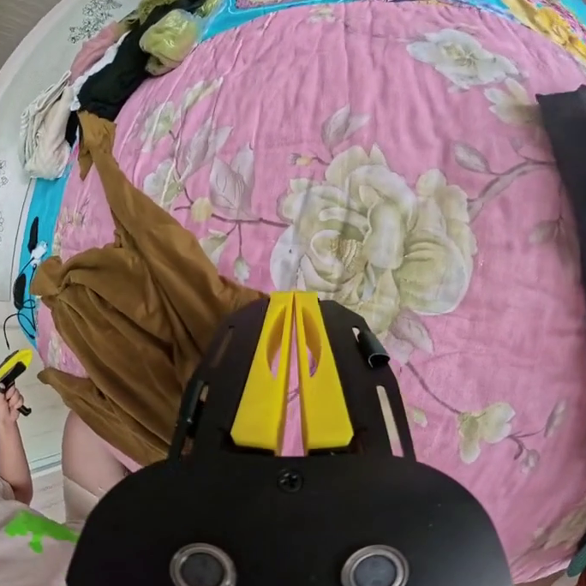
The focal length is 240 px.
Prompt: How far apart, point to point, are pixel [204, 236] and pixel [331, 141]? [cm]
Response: It's about 19.5 centimeters.

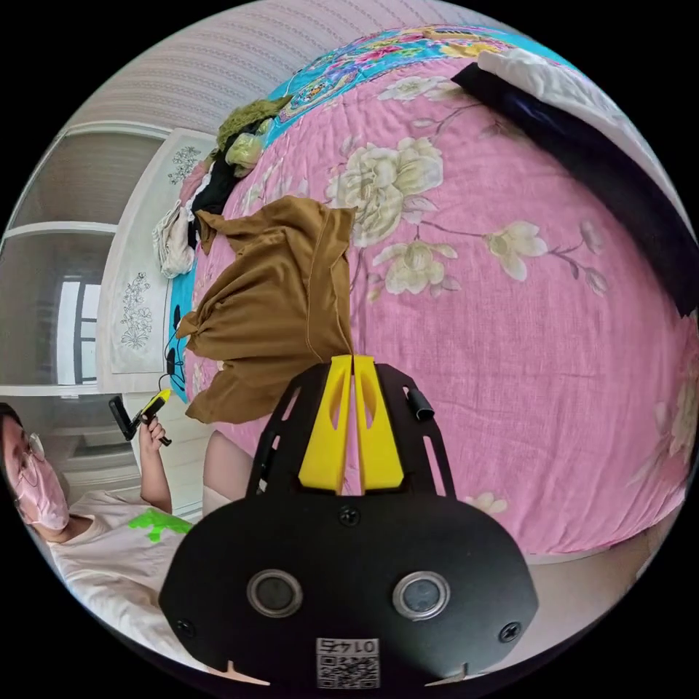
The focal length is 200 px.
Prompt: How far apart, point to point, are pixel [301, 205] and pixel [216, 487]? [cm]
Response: It's about 85.0 centimeters.

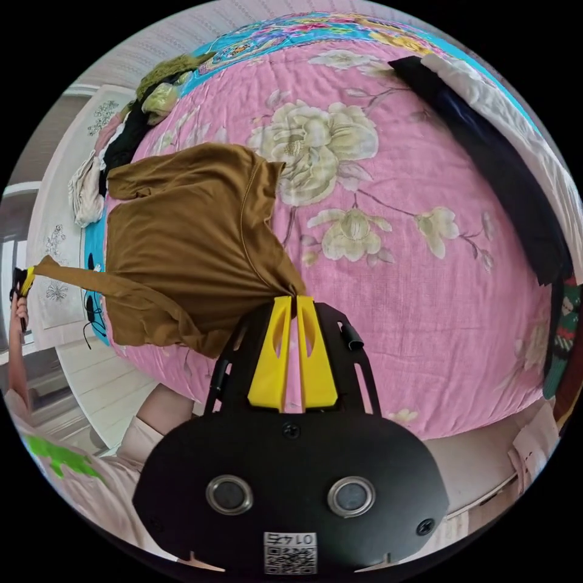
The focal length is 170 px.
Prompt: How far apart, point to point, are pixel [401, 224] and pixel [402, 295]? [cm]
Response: It's about 8.2 centimeters.

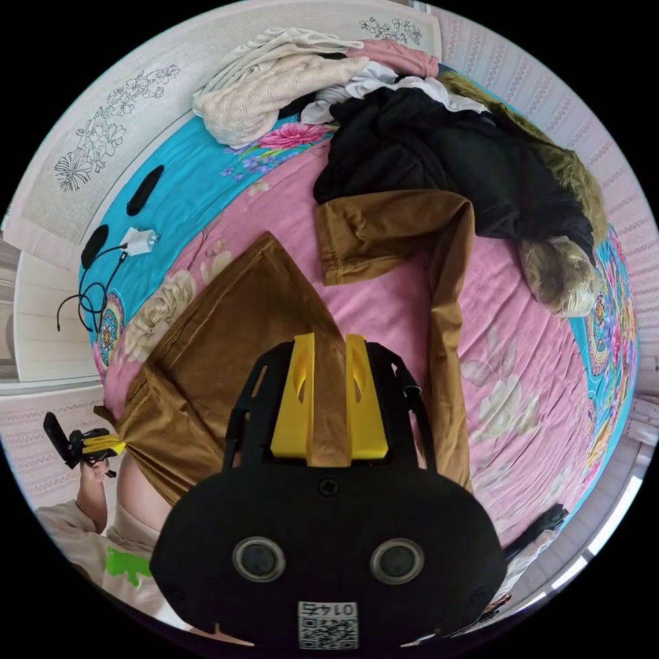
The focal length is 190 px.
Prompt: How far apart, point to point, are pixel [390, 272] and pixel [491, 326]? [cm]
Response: It's about 16.5 centimeters.

